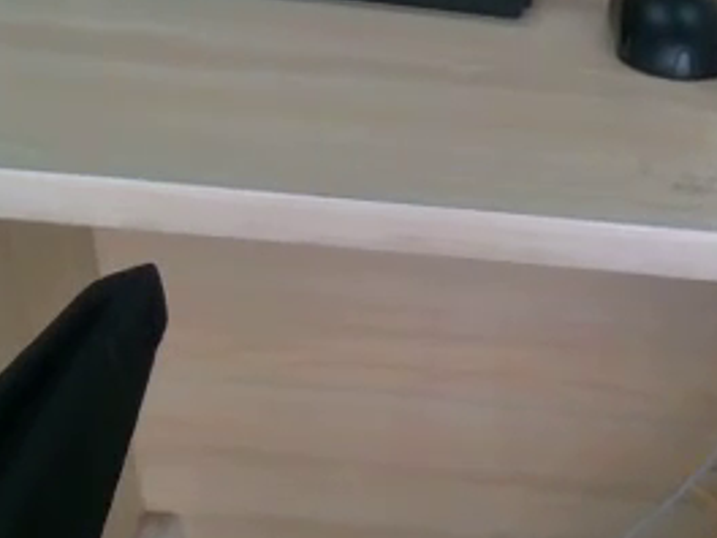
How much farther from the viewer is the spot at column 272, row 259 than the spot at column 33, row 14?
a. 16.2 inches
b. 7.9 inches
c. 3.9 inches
a.
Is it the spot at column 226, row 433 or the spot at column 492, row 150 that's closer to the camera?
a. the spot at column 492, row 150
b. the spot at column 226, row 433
a.
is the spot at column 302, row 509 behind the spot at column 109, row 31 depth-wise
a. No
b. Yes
b.
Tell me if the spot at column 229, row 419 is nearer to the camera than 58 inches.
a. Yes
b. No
a.
